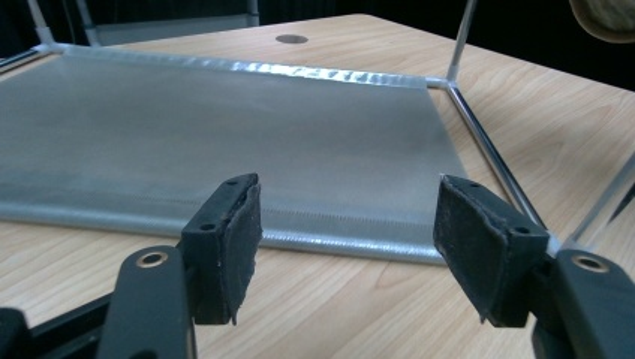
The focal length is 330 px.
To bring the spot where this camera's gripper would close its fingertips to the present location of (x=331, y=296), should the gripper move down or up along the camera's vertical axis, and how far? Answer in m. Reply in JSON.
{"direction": "down", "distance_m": 0.050}

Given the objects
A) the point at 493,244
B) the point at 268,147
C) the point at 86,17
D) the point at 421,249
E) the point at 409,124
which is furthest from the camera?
the point at 86,17

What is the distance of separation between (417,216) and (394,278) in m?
0.05

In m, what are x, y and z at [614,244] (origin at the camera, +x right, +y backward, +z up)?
(0.185, -0.201, -0.040)

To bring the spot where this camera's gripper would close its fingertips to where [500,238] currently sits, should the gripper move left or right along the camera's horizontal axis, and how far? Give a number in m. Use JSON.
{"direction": "right", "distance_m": 0.030}

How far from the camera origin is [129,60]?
1.248ft

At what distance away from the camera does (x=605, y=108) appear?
0.37 m

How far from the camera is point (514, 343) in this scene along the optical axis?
0.15m

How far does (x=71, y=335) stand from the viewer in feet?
0.19

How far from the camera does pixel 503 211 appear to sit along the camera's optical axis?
78 mm

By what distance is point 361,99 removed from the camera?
1.121 ft

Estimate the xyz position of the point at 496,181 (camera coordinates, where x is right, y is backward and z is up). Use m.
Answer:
(0.134, -0.244, -0.001)

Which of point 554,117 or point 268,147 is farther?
point 554,117

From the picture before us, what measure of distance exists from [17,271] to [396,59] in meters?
0.45

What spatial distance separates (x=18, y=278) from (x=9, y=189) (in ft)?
0.26

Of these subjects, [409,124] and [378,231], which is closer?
[378,231]

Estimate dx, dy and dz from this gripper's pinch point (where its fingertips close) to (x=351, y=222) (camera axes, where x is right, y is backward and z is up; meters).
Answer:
(0.011, -0.085, -0.018)

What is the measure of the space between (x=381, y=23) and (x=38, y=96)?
21.57 inches

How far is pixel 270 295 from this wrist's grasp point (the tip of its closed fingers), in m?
0.07

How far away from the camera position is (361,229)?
0.630 feet

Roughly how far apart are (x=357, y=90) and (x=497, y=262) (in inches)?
12.25

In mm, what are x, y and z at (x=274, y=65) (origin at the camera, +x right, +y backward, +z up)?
(-51, -383, 136)

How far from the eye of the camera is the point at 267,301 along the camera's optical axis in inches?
6.14

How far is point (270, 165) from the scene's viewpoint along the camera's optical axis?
241mm

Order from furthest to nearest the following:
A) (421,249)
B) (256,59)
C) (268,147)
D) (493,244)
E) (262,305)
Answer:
(256,59)
(268,147)
(421,249)
(262,305)
(493,244)

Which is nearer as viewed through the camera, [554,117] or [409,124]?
[409,124]

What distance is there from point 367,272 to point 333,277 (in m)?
0.02
